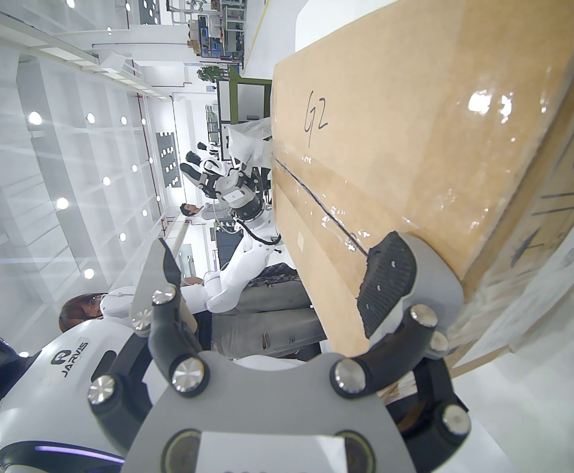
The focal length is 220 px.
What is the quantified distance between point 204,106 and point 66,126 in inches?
132.23

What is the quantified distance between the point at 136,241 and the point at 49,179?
2441 mm

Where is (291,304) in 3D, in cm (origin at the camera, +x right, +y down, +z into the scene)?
(5.7, 36.3, 100.9)

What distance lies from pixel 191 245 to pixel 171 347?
689.3cm

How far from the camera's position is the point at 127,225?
18.248 ft

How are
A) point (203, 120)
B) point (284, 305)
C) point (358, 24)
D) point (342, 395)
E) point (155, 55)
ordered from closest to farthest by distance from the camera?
point (342, 395) < point (358, 24) < point (284, 305) < point (155, 55) < point (203, 120)

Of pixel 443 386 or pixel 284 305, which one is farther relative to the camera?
pixel 284 305

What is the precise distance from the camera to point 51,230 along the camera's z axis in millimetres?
3833

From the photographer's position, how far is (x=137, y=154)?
622.8cm

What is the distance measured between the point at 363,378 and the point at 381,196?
0.275ft

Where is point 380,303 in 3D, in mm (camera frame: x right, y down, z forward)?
(37, 28, 77)

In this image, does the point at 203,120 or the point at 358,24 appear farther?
the point at 203,120

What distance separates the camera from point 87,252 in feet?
14.578

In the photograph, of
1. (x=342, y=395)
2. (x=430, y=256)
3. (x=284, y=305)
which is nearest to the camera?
(x=342, y=395)

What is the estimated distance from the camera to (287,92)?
0.238 metres

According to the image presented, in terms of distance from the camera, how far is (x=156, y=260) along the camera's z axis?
9.7cm

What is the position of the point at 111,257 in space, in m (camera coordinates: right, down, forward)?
(-3.911, 0.690, 4.934)

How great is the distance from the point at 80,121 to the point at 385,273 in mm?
6584

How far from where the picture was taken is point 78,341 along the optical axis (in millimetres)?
400

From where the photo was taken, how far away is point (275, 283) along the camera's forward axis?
1011 mm

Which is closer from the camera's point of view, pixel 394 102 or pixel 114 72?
pixel 394 102

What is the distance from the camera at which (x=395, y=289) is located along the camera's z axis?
0.074 m

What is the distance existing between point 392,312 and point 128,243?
22.074ft
